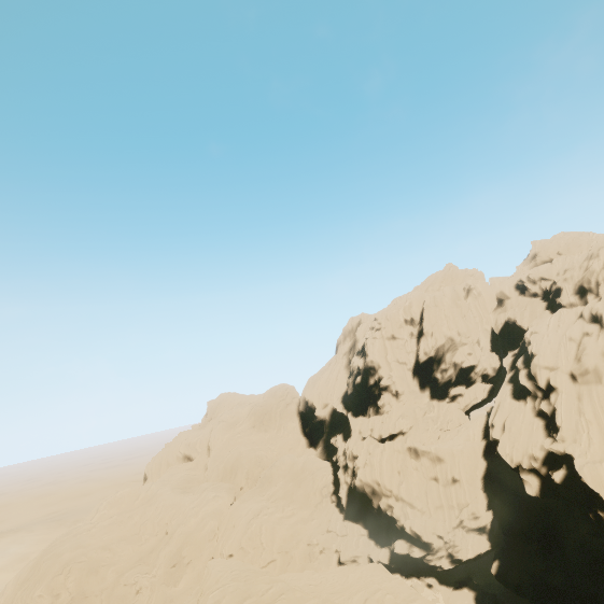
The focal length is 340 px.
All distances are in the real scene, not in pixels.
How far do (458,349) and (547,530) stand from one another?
25.7 m

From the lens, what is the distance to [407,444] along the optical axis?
50.5 metres

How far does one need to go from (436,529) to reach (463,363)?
2471 centimetres

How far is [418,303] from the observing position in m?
57.5

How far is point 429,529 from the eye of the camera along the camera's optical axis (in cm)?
4620

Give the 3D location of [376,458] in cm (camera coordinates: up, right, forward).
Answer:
(-2312, 1111, 5173)

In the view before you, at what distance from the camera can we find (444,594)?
46170 mm

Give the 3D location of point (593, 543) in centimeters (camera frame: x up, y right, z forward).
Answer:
(-2344, 2841, 3358)

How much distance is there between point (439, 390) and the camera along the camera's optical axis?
6070cm

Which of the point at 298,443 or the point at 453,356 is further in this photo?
the point at 298,443

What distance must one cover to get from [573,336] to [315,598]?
42073 mm

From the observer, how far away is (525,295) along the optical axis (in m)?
60.8

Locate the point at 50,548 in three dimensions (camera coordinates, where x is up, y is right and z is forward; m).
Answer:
(-36.70, -37.39, 54.37)

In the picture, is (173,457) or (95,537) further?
(173,457)

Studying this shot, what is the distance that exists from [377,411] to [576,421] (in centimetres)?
2751

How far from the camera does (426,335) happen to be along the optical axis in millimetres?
55066

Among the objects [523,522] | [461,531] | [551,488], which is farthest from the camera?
[461,531]

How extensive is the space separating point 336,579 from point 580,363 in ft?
122

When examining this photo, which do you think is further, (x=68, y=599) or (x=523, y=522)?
(x=68, y=599)

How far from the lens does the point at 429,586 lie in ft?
156

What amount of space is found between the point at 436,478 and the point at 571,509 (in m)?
16.6

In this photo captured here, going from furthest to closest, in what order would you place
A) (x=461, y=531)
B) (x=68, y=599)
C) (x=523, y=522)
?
1. (x=68, y=599)
2. (x=461, y=531)
3. (x=523, y=522)

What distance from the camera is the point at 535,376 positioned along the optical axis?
4488 cm
